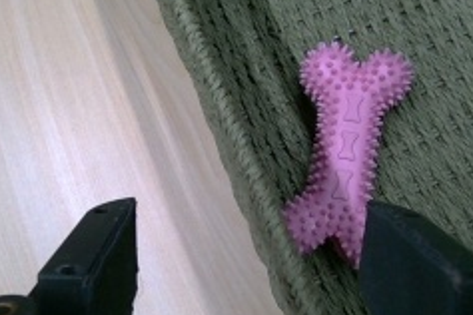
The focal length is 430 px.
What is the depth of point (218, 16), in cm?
27.6
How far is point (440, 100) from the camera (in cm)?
24.7
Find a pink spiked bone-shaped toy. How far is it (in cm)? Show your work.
Position in the image: (352, 88)
Edge pixels: (305, 251), (358, 65)
Span in the image = √((358 − 305)² + (251 − 65)²) = 193 px
Real span ≈ 10.2 cm
Distance = focal length × real span / span in the image = 430 × 10.2 / 193 = 22.7 cm
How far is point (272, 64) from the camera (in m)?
0.27
